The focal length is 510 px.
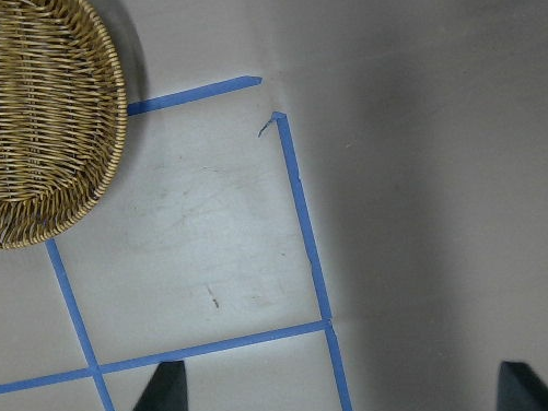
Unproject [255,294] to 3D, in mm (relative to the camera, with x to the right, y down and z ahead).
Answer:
(-17, 84, 483)

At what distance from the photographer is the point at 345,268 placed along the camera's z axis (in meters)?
0.470

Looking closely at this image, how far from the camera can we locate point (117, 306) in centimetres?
49.4

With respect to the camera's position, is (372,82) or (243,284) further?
(243,284)

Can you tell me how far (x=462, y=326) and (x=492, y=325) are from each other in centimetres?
2.9

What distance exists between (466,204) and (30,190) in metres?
0.388

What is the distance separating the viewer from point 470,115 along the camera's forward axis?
0.428m

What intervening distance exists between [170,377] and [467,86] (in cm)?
37.8

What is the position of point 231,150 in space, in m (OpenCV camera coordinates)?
(-0.037, -0.048, 0.448)

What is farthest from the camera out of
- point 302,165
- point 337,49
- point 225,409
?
point 225,409

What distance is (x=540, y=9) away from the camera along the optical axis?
1.319 ft

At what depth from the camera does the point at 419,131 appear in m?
0.434

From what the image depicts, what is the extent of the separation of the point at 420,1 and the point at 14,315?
466 millimetres

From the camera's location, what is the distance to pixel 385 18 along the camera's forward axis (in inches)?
16.21

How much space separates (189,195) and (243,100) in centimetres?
9.8

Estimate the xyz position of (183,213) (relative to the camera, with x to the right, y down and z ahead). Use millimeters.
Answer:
(-82, 7, 466)

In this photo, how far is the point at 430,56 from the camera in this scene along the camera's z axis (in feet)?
1.369

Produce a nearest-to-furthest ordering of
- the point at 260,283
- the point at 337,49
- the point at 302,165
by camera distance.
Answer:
the point at 337,49 → the point at 302,165 → the point at 260,283

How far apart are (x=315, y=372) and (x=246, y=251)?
0.141 meters

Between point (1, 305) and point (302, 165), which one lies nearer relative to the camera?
point (302, 165)

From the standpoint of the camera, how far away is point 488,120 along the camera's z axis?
429mm

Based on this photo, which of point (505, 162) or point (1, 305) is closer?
point (505, 162)

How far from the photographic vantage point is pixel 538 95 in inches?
16.57
